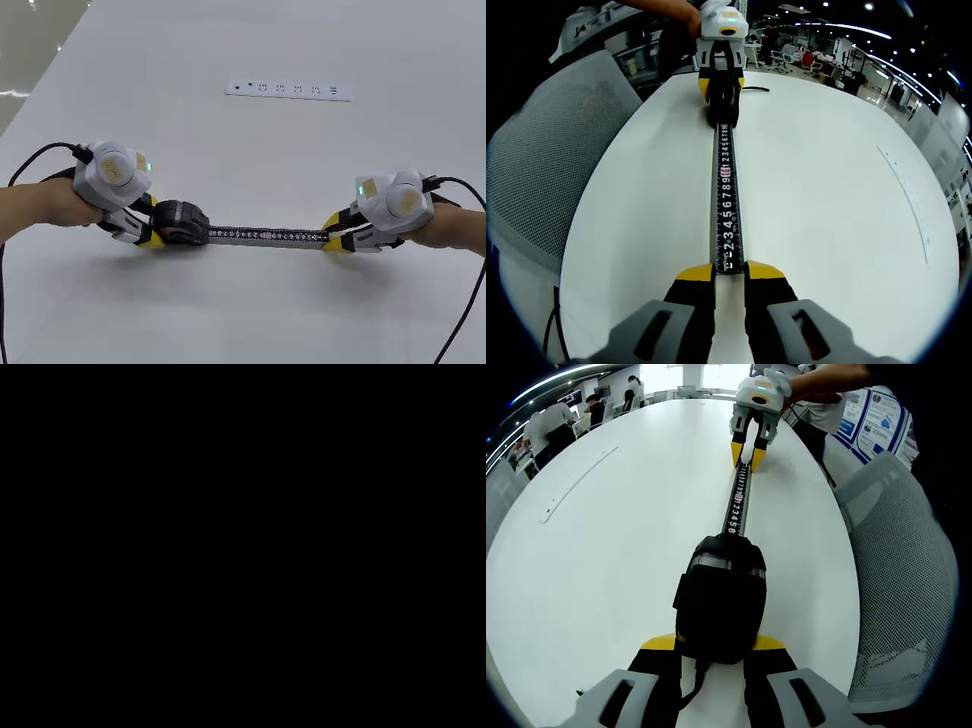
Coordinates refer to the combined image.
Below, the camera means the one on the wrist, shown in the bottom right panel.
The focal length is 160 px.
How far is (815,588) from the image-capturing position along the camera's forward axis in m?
0.171

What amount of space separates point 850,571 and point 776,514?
148mm

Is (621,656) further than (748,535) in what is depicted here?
No

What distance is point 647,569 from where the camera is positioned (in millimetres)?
167

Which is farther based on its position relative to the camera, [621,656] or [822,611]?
[822,611]

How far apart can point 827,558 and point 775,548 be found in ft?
0.277

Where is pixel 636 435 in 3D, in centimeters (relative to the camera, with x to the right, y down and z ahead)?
(-28.0, -40.8, 37.2)

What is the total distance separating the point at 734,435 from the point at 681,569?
25.2cm

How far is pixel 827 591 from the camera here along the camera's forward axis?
17.0cm

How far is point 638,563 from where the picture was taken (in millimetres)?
169

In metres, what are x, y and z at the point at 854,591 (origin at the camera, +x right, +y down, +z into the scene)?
(0.197, 0.051, 0.171)

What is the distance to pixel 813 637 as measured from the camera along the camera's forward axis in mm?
143

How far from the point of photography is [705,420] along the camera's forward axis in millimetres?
450

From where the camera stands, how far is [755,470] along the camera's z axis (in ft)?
0.900

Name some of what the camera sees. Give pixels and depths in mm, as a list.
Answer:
- black tape measure case (719, 592): 81 mm

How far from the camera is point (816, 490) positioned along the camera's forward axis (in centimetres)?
27.1

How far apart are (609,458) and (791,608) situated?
0.508 metres

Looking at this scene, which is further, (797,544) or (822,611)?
(797,544)
